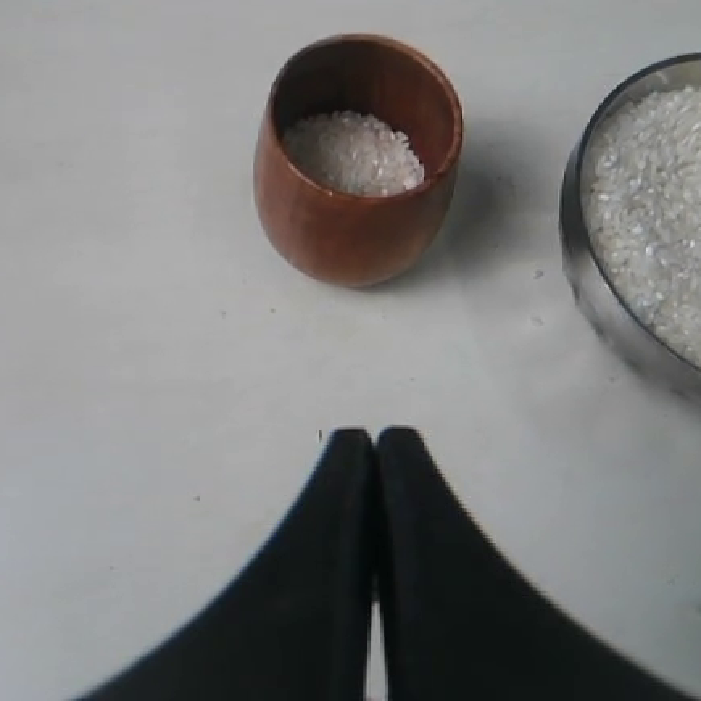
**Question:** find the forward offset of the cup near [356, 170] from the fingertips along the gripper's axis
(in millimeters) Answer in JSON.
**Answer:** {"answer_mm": 203}

